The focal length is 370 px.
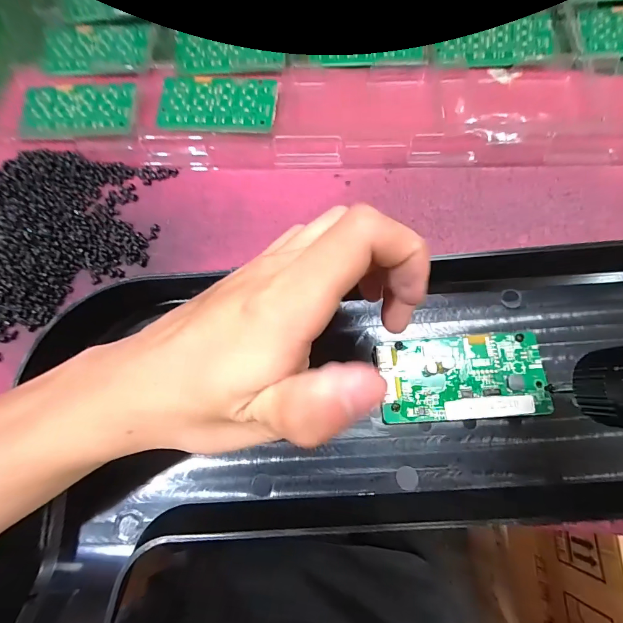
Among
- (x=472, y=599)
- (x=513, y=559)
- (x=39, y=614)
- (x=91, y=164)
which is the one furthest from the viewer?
(x=472, y=599)

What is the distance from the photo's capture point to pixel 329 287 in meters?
0.118

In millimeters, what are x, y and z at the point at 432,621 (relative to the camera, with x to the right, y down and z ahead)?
(109, 278, 327)

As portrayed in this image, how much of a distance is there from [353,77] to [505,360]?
24.9 centimetres

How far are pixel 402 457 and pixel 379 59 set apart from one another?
30.8 centimetres

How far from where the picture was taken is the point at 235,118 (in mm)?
286

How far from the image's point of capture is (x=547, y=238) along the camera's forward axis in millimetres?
254

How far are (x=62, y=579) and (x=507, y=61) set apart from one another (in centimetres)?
46.8

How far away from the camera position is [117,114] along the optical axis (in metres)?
0.287

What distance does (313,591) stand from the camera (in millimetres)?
322

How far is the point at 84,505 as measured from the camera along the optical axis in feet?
0.689

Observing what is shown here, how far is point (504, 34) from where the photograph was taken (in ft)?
0.994

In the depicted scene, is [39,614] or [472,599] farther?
[472,599]

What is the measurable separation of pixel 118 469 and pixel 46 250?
6.11 inches

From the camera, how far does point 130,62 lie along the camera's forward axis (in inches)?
12.20

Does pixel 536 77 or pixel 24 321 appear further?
pixel 536 77

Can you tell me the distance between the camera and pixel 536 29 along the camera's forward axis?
0.302 metres

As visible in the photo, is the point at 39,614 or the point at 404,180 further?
the point at 404,180

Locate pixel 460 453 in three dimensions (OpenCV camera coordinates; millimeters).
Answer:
(85, 81, 208)

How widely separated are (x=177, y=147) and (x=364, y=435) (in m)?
0.251

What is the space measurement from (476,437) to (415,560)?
23.4 centimetres

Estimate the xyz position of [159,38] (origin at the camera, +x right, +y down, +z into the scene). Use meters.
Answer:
(-0.134, -0.241, 0.323)

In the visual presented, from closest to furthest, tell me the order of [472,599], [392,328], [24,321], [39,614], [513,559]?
[392,328]
[39,614]
[24,321]
[513,559]
[472,599]
